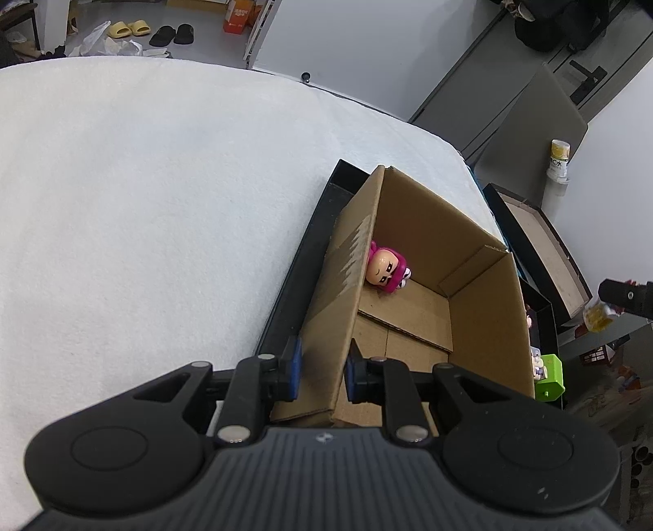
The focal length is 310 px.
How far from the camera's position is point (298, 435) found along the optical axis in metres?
0.060

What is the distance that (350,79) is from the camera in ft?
4.356

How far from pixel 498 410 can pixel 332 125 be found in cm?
44.9

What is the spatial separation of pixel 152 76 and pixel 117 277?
12.70 inches

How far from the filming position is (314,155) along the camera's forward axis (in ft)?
1.202

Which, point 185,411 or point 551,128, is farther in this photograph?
point 551,128

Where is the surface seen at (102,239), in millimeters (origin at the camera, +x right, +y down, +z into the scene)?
(-177, -26, 197)

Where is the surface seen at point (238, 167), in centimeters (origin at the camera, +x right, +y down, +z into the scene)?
(-8.8, -11.0, 29.9)

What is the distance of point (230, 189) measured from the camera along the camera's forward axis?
0.919ft

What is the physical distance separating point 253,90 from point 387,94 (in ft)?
4.325

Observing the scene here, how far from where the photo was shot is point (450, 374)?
0.084 metres

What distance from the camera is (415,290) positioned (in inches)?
12.10

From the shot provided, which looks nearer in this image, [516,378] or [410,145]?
[516,378]

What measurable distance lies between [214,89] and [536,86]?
2.532 ft

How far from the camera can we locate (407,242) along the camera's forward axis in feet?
0.923

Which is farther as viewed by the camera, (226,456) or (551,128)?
(551,128)

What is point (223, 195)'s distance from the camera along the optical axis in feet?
0.894

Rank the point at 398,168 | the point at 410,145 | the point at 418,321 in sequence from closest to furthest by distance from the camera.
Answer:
the point at 418,321, the point at 398,168, the point at 410,145

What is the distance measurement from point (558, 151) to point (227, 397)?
1.016 m

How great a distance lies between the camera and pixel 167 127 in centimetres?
28.4

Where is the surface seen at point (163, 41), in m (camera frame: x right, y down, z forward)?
(-0.857, -1.239, 1.105)

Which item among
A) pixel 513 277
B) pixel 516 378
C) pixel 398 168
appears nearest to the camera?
pixel 516 378

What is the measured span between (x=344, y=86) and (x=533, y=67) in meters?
0.952
